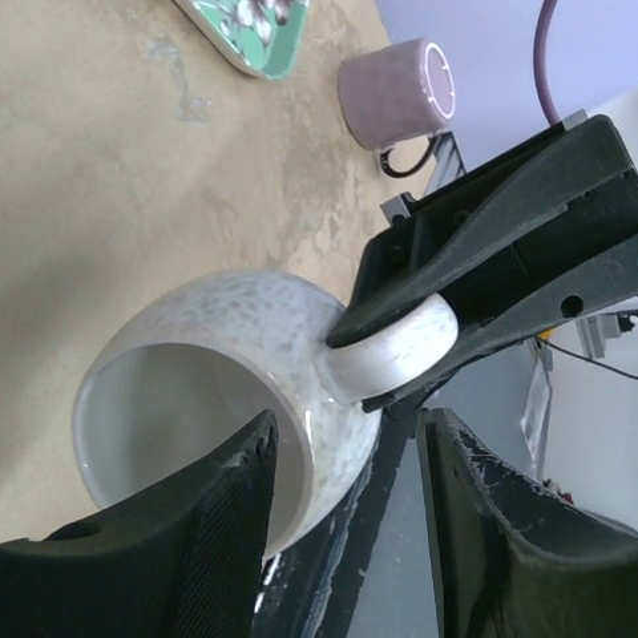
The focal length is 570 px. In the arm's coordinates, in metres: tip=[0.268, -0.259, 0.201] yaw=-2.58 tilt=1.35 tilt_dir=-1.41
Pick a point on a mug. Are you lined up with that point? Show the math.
Mug: at (180, 384)
Spot straight below the gripper: (307, 424)
Error right in the picture ≈ 0.002 m
Error up in the picture ≈ 0.016 m
Picture right, in the arm's axes = (cos(yaw), sin(yaw)) = (cos(-2.58), sin(-2.58)) = (-0.846, -0.533)
Picture up, in the arm's axes = (-sin(yaw), cos(yaw)) = (0.533, -0.846)
Move = error right × picture right + error up × picture up = 0.002 × (-0.846, -0.533) + 0.016 × (0.533, -0.846) = (0.007, -0.015) m
Goal = tip + move = (0.268, -0.259) + (0.007, -0.015) = (0.275, -0.274) m
Distance to move = √(0.007² + (-0.015)²) = 0.017 m
Lined up (within 0.02 m)? 0.017 < 0.02, so yes
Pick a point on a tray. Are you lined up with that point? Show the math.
Tray: at (270, 47)
Spot straight below the gripper: (307, 424)
Error right in the picture ≈ 0.145 m (measured parallel to the ground, though from here the point appears left of the landing spot)
Error up in the picture ≈ 0.312 m
Picture right, in the arm's axes = (cos(yaw), sin(yaw)) = (cos(-2.58), sin(-2.58)) = (-0.846, -0.533)
Picture up, in the arm's axes = (-sin(yaw), cos(yaw)) = (0.533, -0.846)
Move = error right × picture right + error up × picture up = 0.145 × (-0.846, -0.533) + 0.312 × (0.533, -0.846) = (0.044, -0.341) m
Goal = tip + move = (0.268, -0.259) + (0.044, -0.341) = (0.312, -0.600) m
Distance to move = √(0.044² + (-0.341)²) = 0.344 m
Lined up (within 0.02 m)? 0.344 ≥ 0.02, so no
